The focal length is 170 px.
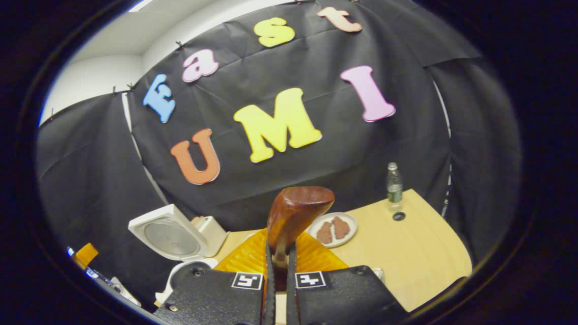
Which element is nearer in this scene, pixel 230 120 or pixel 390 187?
pixel 390 187

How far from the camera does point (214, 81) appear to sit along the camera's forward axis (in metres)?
0.707

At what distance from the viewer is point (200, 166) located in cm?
80.0

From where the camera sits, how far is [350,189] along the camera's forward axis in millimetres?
726

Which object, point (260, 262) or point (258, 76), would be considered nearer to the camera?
point (260, 262)

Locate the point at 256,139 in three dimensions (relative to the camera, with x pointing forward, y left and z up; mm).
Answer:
(759, 154, 125)

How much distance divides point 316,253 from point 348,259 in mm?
458

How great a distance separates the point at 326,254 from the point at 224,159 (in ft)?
2.567

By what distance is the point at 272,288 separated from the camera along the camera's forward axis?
0.198 feet

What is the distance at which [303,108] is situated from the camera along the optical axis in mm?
705

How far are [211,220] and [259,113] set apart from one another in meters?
0.645

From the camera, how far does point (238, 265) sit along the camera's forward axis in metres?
0.078

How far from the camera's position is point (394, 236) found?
1.338 ft

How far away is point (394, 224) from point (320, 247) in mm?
544

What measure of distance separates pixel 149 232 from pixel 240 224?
0.562 metres

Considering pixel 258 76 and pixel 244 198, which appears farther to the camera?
pixel 244 198

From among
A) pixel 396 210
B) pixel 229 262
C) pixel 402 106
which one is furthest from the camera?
pixel 402 106

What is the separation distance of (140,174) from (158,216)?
2.133 feet

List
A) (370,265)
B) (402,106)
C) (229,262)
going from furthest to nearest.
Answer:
(402,106) > (370,265) > (229,262)

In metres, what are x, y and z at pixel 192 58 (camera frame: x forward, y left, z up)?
(0.660, 0.564, 0.726)

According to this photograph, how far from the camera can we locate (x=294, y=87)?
69.2cm

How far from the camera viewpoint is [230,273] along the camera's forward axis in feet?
0.204

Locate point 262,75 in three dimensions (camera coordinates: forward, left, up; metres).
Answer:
(0.692, 0.124, 0.486)
